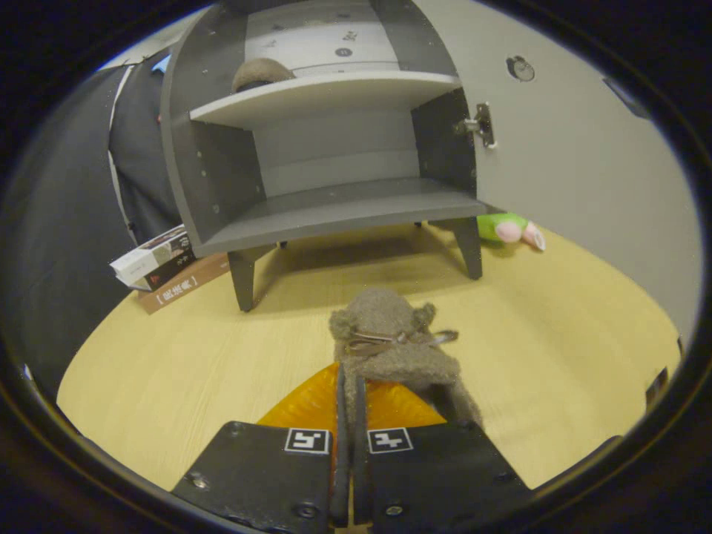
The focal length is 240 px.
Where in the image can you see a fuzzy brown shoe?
(394, 341)

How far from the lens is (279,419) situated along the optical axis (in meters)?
0.071

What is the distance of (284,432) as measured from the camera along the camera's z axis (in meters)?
0.056

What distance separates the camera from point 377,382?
10.5 cm

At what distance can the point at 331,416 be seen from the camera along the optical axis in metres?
0.077

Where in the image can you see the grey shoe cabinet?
[323,148]

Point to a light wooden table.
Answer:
(175, 371)
